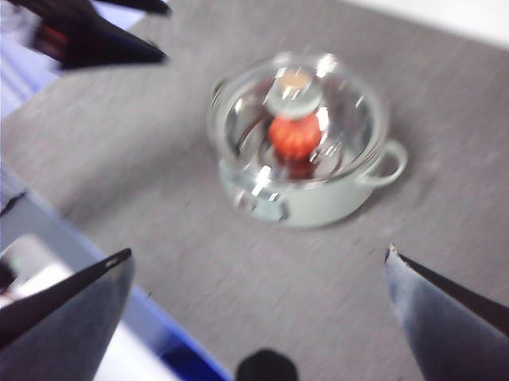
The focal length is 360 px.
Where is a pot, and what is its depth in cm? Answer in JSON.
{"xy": [318, 208], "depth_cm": 47.1}
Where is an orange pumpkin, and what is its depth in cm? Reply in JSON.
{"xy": [294, 137], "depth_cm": 51.0}
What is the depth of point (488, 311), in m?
0.088
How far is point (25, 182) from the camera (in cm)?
66.1
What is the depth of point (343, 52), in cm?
74.0
